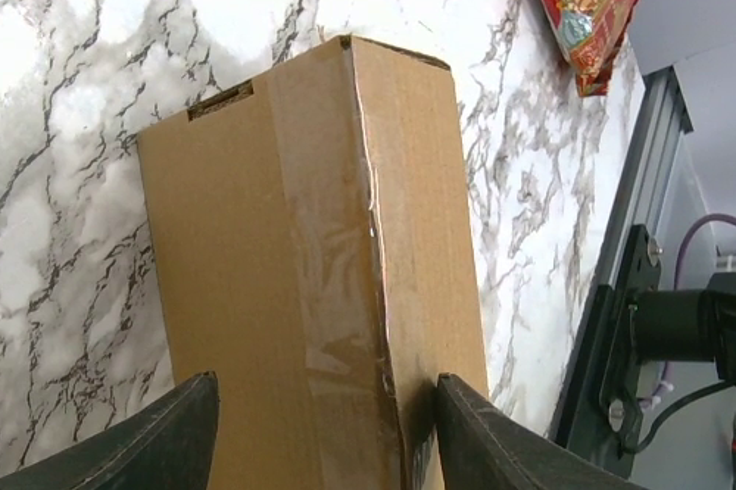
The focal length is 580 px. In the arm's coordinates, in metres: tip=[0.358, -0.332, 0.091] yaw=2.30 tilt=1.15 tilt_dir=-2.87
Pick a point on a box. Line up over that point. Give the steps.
Box: at (306, 193)
Where the gripper would land: (323, 387)
Gap right in the picture ≈ -0.010 m
Gap up in the picture ≈ 0.047 m
Picture right, in the arm's axes = (cos(yaw), sin(yaw)) = (cos(2.30), sin(2.30)) = (-0.666, 0.746)
Picture up, in the arm's axes = (-sin(yaw), cos(yaw)) = (-0.746, -0.666)
Move = gap right * picture right + gap up * picture up = -0.010 * (-0.666, 0.746) + 0.047 * (-0.746, -0.666) = (-0.028, -0.039) m
New position = tip + move = (0.358, -0.332) + (-0.028, -0.039) = (0.330, -0.371) m
Distance to move = sqrt((-0.028)^2 + (-0.039)^2) = 0.048 m
Lined up to begin with (within 0.02 m)? 0.048 >= 0.02, so no
